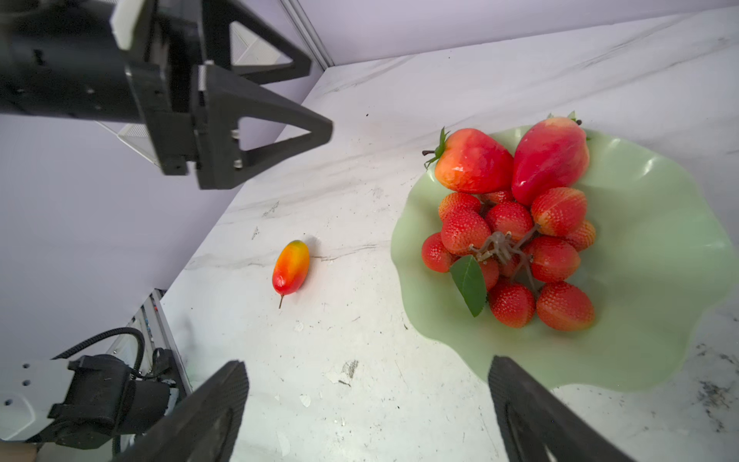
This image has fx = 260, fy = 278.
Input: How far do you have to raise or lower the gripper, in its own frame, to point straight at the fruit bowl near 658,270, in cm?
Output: You'd move 2.2 centimeters down.
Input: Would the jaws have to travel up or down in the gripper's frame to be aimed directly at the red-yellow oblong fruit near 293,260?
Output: Move down.
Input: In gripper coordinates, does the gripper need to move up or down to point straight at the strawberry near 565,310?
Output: It's down.
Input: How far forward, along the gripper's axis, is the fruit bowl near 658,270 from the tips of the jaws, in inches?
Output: Still 3.3 inches.
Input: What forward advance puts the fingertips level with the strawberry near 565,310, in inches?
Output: 3.3 inches from the fingertips.
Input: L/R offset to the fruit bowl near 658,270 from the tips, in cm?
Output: It comes to 20.8 centimeters to the right.
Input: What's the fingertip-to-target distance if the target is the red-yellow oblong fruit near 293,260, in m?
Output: My estimate: 0.298 meters.
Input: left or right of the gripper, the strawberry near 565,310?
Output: I'm going with right.
